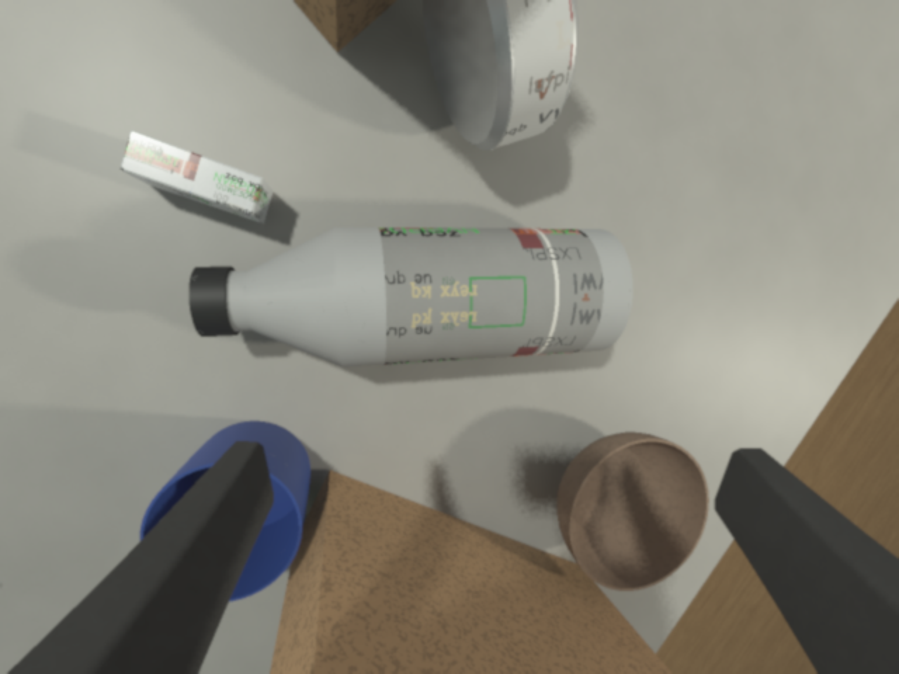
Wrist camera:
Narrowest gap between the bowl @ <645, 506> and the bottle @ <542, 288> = 5.2 centimetres
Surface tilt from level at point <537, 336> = 38 deg
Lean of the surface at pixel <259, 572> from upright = 0 deg
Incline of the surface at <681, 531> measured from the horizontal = 82 deg
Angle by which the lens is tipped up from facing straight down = 15 deg
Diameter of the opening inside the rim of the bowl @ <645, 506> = 8.4 centimetres
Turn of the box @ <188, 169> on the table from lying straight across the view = 18 deg
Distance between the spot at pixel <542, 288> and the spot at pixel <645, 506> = 17.8 centimetres
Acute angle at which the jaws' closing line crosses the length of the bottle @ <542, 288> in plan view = 2 deg
